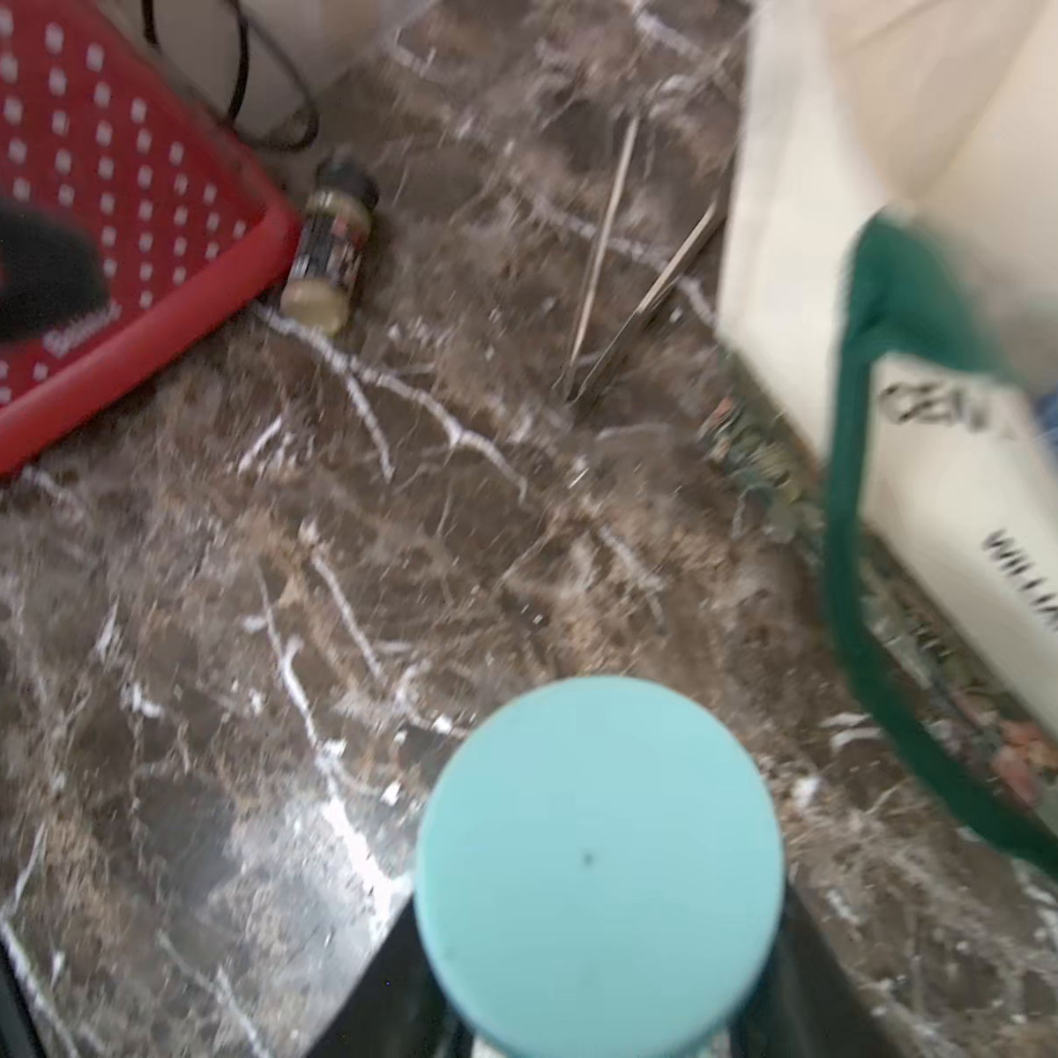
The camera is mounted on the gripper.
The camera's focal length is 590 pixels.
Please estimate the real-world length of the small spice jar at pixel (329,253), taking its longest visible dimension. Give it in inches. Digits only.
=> 4.4
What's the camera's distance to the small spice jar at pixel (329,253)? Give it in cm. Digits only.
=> 37.9
